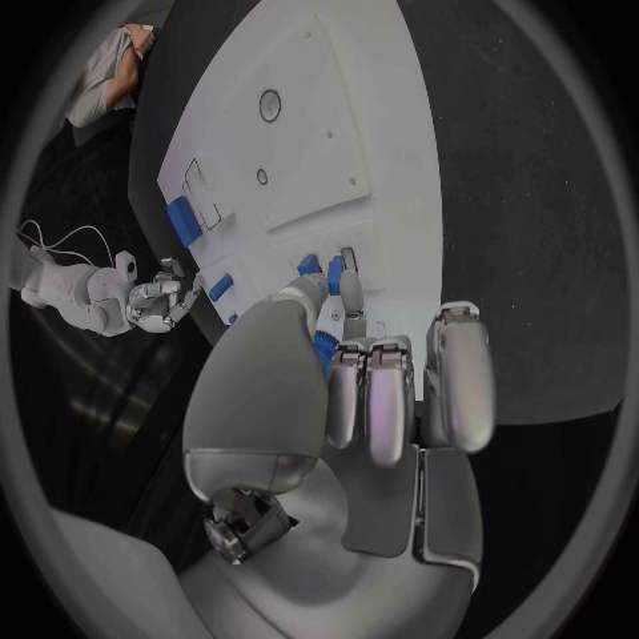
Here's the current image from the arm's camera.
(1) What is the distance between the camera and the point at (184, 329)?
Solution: It's 100.4 centimeters away.
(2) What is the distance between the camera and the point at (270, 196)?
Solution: It's 14.4 centimeters away.
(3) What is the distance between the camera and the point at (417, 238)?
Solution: It's 12.0 centimeters away.
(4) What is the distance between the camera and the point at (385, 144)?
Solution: It's 9.3 centimeters away.
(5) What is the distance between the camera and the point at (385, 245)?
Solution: It's 13.5 centimeters away.
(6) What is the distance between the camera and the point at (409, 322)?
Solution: It's 16.7 centimeters away.
